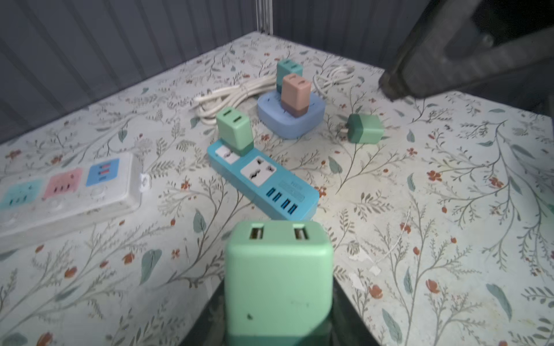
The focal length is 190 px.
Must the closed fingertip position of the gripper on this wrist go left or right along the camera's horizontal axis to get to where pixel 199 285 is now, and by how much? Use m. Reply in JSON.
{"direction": "left", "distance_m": 0.076}

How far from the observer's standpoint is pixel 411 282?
19.3 centimetres

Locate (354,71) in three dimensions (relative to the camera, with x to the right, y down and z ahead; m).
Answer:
(0.177, -0.218, 0.449)

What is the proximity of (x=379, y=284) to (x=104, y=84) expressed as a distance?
1.968 ft

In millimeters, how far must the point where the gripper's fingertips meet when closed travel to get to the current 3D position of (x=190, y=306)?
137

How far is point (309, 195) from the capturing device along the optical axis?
218mm

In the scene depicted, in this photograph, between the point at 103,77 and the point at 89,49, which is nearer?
the point at 89,49

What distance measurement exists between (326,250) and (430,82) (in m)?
0.074

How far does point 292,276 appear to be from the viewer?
6.8 centimetres

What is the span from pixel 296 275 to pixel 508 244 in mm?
289

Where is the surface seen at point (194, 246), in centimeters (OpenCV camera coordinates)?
(-9.2, 7.7, 21.6)

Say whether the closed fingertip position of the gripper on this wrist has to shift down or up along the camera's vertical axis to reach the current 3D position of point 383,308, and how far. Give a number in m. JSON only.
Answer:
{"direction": "down", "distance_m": 0.066}

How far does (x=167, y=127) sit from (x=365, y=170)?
0.331 m

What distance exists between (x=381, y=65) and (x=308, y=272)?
61.5 centimetres

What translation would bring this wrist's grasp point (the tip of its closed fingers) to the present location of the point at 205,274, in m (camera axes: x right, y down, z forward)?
(-0.073, 0.047, 0.105)

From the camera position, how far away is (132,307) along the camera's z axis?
0.183 metres

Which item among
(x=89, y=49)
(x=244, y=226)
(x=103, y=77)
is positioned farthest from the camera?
(x=103, y=77)

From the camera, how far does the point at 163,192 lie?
0.849 ft

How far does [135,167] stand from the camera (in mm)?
257

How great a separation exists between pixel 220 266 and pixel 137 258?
91 millimetres

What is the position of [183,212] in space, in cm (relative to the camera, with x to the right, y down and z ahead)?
(-11.6, 4.6, 24.1)

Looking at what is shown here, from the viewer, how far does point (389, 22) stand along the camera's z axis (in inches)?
18.40

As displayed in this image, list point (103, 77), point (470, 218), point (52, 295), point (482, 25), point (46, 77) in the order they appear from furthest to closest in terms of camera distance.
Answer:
point (103, 77)
point (46, 77)
point (470, 218)
point (52, 295)
point (482, 25)

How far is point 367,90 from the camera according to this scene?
1.314 feet

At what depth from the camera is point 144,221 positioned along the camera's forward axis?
23.5cm

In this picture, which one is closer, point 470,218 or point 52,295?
point 52,295

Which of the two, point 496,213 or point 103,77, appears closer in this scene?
point 496,213
